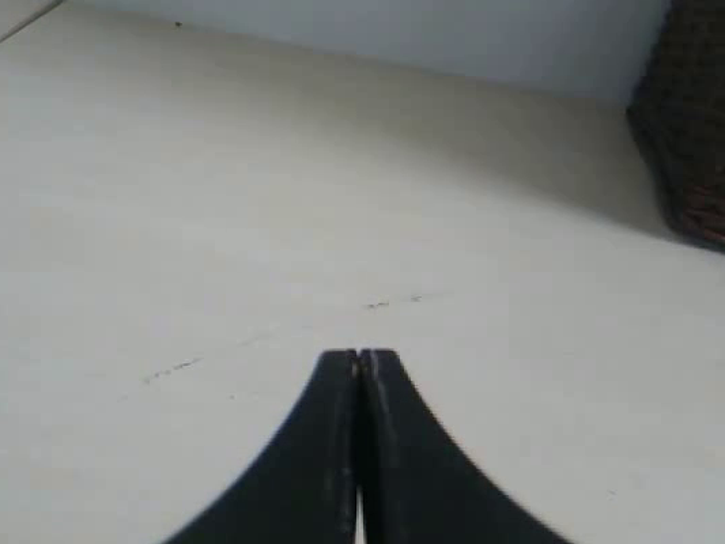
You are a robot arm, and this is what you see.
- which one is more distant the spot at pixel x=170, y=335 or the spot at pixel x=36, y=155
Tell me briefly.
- The spot at pixel x=36, y=155 sits farther back.
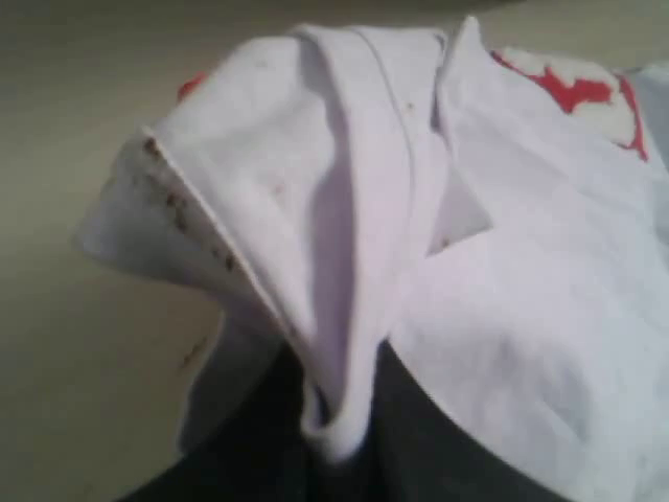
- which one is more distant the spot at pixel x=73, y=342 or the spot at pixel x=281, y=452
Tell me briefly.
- The spot at pixel x=73, y=342 sits farther back.
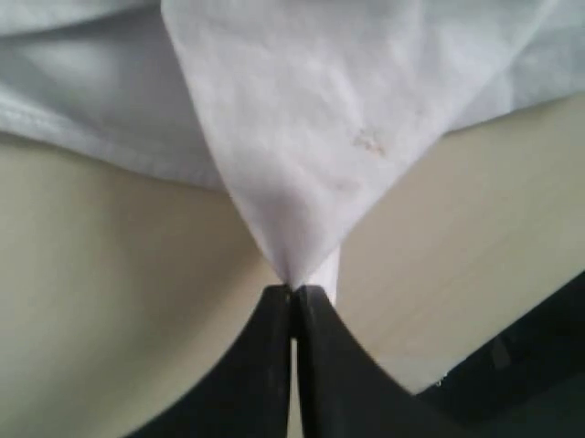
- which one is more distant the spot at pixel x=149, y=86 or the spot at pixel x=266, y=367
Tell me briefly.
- The spot at pixel x=149, y=86 sits farther back.
